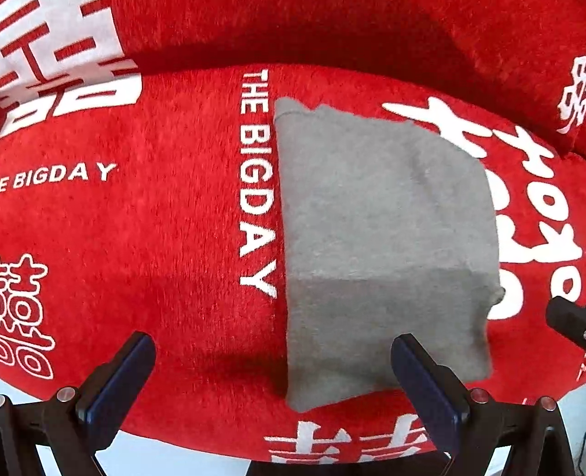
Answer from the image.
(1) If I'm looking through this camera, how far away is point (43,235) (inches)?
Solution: around 10.5in
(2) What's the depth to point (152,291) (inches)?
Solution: around 10.5in
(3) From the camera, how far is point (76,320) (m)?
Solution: around 0.252m
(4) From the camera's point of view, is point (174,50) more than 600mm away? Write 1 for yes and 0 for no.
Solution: 0
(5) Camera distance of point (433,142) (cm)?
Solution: around 27.5cm
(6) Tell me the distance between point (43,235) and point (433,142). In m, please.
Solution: around 0.496m
